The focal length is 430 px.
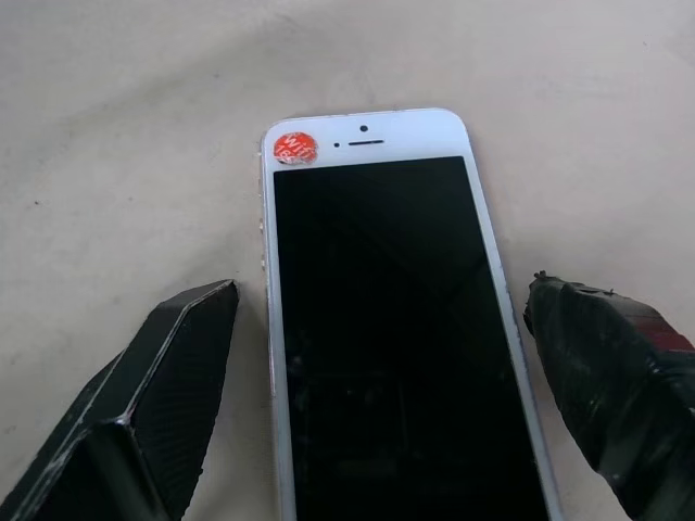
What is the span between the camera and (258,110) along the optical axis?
126 mm

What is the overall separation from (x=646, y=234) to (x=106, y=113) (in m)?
0.157

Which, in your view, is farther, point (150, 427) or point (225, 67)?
point (225, 67)

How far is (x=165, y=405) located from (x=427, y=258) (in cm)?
6.8

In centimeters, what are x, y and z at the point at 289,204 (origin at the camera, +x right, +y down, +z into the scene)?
(-1.3, -1.4, 11.0)

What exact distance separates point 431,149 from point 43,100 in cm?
11.3

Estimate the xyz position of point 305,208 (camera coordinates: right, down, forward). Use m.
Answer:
(-0.009, -0.013, 0.109)

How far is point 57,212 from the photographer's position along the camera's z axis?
110 mm

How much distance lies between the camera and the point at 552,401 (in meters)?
0.099

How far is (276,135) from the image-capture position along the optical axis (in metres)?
0.118

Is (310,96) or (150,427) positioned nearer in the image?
(150,427)

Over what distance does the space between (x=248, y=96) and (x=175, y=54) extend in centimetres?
2.8

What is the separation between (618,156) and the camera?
0.422ft

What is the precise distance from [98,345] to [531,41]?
15.9 centimetres

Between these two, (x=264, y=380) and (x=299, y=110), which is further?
(x=299, y=110)

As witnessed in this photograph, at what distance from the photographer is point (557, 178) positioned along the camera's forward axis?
12.5cm

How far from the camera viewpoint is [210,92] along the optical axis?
0.128 m

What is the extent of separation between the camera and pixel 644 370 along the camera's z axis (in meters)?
0.060

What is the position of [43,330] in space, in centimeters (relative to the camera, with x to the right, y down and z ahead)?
(-6.9, 1.6, 9.8)

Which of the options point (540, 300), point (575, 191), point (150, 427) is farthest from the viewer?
point (575, 191)

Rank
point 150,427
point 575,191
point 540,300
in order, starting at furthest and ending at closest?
point 575,191, point 540,300, point 150,427

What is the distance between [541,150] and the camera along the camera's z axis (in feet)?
0.421

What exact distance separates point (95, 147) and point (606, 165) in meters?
0.148
